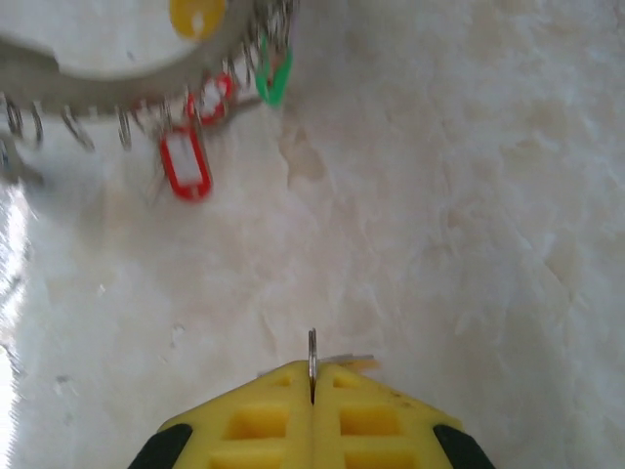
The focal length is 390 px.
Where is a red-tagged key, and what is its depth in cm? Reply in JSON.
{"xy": [186, 165], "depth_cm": 22.7}
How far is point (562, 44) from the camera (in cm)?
35.4
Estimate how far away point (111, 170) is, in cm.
21.6
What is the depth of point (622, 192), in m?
0.307
